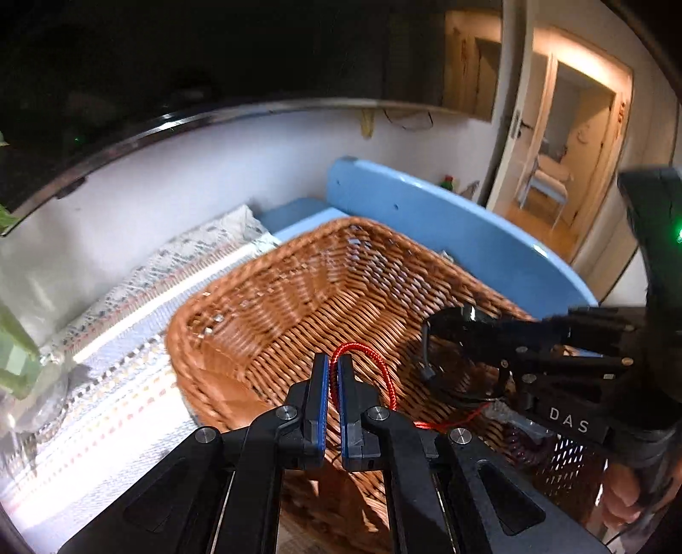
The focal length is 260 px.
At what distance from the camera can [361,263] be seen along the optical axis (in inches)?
9.18

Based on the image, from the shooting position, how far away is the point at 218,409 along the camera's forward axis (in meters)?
0.105

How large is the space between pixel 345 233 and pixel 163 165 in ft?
0.669

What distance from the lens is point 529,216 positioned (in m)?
2.232

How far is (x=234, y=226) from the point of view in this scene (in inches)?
11.50

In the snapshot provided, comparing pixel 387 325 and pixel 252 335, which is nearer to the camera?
pixel 252 335

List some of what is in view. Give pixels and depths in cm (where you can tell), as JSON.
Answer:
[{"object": "wicker basket", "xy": [191, 324], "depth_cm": 14.0}, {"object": "red cord bracelet", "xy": [384, 371]}, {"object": "sunglasses", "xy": [452, 328], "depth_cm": 15.5}]

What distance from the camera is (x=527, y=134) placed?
3.230 feet

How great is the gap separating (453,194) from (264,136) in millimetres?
235

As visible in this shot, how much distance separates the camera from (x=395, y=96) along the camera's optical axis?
249 mm

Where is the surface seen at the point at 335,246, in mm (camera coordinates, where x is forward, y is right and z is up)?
(222, 0, 38)

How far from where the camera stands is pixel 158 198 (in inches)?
8.79

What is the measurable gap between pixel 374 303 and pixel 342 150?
286mm

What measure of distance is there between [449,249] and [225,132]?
288 mm

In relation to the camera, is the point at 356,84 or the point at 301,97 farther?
the point at 356,84

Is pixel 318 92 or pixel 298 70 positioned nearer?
pixel 298 70

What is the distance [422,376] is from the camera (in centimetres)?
16.4

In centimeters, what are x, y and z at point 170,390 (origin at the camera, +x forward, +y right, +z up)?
(16.8, -13.0, -7.9)
